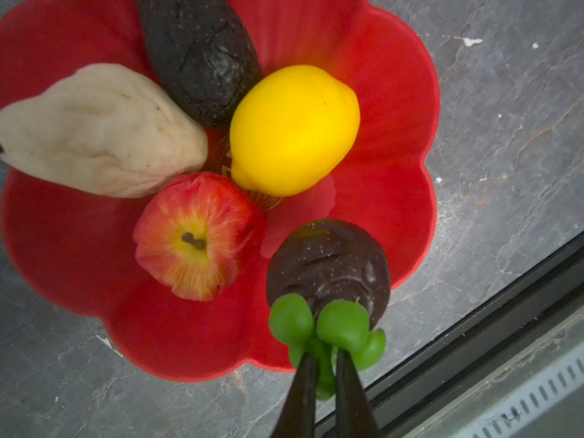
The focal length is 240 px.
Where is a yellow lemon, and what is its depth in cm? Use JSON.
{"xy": [294, 130], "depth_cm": 12.9}
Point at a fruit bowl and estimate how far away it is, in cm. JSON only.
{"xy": [65, 229], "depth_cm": 14.6}
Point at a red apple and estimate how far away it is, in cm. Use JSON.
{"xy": [199, 229], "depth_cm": 12.7}
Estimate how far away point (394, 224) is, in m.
0.172
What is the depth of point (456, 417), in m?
0.230
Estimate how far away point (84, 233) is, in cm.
15.2
